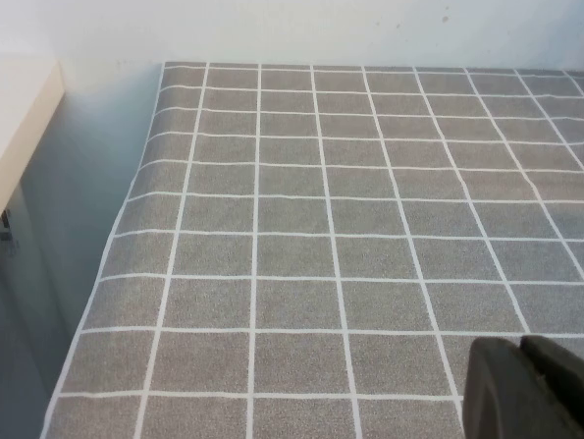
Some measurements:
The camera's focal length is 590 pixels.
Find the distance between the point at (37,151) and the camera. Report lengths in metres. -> About 0.610 metres.
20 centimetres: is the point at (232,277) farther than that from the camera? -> yes
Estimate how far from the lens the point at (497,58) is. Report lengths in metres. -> Somewhere near 0.600 metres.
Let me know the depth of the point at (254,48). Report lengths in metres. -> The depth is 0.572 metres.
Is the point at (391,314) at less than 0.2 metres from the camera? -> no
